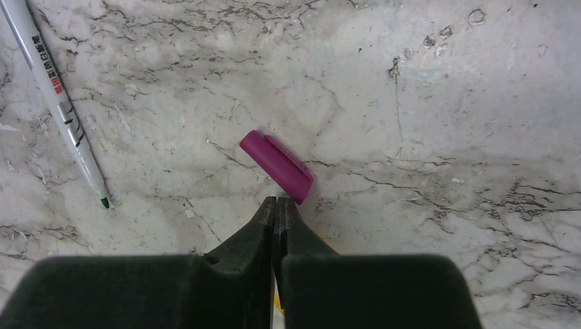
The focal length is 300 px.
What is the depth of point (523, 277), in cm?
14.2
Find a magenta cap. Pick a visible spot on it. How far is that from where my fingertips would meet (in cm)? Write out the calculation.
Where the fingertips would meet: at (278, 203), depth: about 14.9 cm
Magenta cap: at (277, 166), depth: about 14.4 cm
Ahead = object depth - fingertip depth = 14.4 - 14.9 = -0.5 cm
Right of the fingertips: about 0.0 cm
Down from the fingertips: about -1.8 cm
Distance = sqrt(ahead^2 + right^2 + down^2) = sqrt((-0.5)^2 + 0.0^2 + (-1.8)^2) = 1.9 cm
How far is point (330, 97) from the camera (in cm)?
13.7
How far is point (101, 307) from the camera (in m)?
0.031
